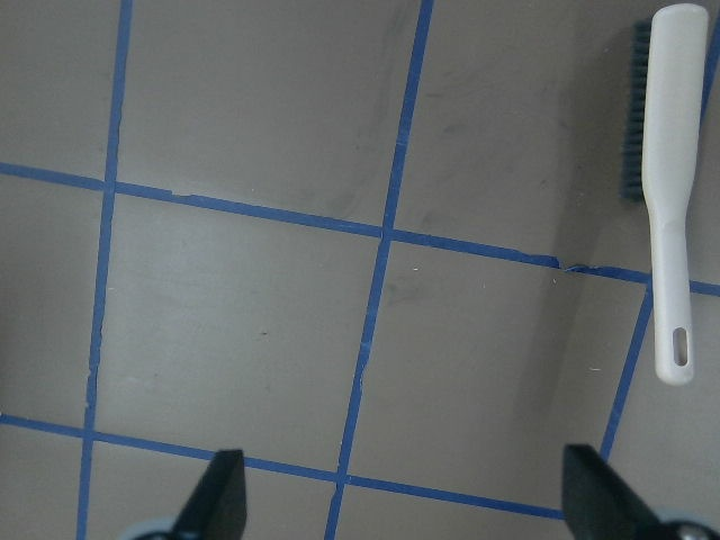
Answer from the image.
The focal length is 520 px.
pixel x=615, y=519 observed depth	11.5 cm.
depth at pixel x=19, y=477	51.0 cm.
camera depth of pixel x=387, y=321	46.9 cm.
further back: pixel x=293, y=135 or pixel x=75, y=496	Pixel x=75, y=496.
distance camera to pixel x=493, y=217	45.0 cm.
